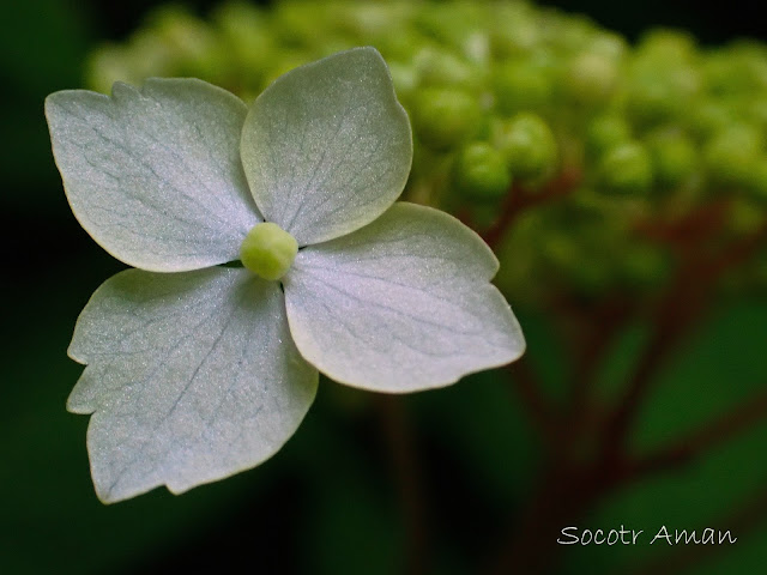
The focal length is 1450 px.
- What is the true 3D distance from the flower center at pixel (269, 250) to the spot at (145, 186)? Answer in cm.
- 0.9 cm.
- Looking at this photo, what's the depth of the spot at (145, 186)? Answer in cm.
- 9.2 cm.
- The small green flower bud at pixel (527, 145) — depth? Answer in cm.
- 10.0 cm.
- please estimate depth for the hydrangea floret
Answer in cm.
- 9.3 cm.
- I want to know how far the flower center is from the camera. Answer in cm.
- 9.1 cm.
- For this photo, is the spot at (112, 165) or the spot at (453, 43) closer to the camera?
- The spot at (112, 165).
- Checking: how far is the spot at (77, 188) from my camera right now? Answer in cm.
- 9.0 cm.
